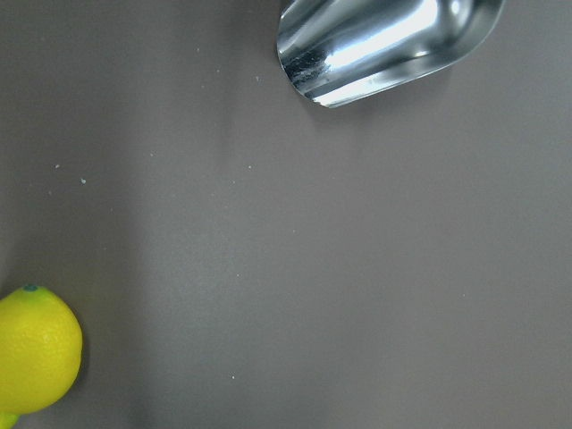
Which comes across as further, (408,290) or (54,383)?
(408,290)

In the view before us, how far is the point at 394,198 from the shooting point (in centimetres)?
33.0

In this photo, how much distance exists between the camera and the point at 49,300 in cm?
29.8

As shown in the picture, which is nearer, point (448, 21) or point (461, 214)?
point (448, 21)

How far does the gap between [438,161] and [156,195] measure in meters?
0.219

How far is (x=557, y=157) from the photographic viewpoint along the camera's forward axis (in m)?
0.342

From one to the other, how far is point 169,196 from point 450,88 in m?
0.227

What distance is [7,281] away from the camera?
30.4 centimetres

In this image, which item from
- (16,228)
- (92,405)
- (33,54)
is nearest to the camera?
(33,54)

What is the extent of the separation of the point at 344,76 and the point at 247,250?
0.148 meters

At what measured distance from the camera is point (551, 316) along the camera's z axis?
386 millimetres

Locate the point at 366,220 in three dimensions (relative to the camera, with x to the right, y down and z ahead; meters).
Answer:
(0.065, 0.006, 0.332)

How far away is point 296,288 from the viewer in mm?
339

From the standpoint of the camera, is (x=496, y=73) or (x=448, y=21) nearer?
(x=448, y=21)

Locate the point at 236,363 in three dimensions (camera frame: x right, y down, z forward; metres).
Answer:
(-0.042, 0.127, 0.349)

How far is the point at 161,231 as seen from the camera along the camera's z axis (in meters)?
0.310

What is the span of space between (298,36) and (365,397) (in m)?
0.312

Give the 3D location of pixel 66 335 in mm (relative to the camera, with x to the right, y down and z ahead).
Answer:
(-160, 89, 299)

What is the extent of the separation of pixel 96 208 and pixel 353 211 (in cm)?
19.3

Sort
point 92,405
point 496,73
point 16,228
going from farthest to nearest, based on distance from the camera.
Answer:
point 92,405
point 496,73
point 16,228

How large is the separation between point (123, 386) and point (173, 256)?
123 millimetres

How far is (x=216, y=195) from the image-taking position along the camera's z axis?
309 millimetres

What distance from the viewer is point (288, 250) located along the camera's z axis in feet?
1.078
